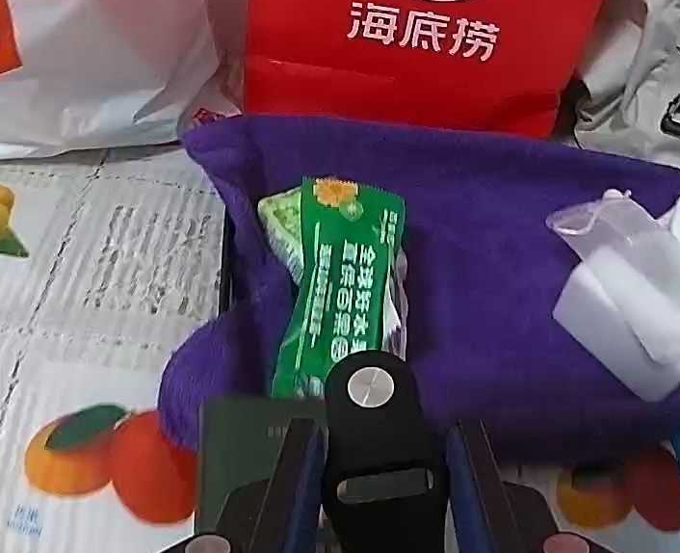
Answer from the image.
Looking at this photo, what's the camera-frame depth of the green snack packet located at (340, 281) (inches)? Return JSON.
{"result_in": 11.2}

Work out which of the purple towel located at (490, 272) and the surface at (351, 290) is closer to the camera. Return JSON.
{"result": "surface at (351, 290)"}

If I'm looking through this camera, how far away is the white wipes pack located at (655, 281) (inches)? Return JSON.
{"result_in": 10.9}

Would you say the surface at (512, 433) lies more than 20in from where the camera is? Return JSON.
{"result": false}

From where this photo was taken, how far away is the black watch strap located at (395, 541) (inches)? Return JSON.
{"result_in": 4.5}

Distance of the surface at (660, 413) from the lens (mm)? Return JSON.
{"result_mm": 251}

